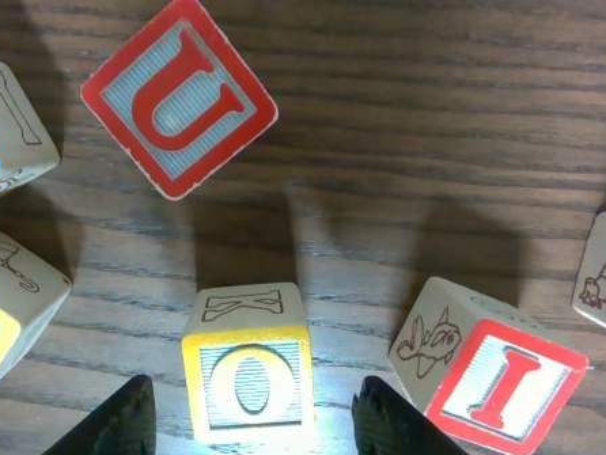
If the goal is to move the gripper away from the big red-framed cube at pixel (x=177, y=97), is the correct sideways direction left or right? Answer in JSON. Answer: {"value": "right"}
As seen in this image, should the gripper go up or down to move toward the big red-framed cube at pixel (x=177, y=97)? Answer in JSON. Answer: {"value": "up"}
